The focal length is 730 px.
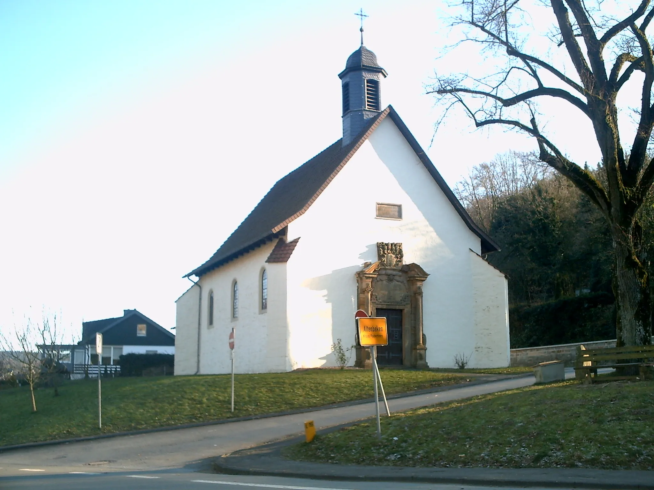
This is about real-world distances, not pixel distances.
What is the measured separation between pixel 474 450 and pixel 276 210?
22.5m

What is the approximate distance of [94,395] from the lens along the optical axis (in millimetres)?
24156

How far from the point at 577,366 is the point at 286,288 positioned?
1242 centimetres

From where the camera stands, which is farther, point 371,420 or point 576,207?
point 576,207

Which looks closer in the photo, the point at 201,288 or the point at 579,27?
the point at 579,27

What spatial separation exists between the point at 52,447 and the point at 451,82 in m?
13.2

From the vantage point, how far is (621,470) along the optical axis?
9820 millimetres

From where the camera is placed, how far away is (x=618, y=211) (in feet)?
56.0

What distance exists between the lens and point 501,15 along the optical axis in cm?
1803

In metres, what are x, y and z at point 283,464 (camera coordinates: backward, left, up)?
(-12.50, 0.74, -3.76)

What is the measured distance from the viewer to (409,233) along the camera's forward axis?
28.8 meters

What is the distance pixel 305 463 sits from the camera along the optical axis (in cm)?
1245

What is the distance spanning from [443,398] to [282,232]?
1055 cm

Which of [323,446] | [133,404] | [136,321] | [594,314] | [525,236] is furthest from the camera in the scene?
[136,321]

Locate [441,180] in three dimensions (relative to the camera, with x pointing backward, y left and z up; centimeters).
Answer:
(-2945, -459, 260)

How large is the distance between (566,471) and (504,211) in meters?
36.6

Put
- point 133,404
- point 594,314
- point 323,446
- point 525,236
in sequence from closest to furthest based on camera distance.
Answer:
1. point 323,446
2. point 133,404
3. point 594,314
4. point 525,236

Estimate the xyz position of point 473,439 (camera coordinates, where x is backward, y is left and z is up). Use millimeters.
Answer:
(-12102, -2416, -3213)

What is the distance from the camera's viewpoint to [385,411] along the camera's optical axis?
55.0 ft

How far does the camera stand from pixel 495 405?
14.1 meters

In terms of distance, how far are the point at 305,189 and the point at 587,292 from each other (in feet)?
63.2

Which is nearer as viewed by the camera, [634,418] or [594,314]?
[634,418]

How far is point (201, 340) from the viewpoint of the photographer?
3697 centimetres
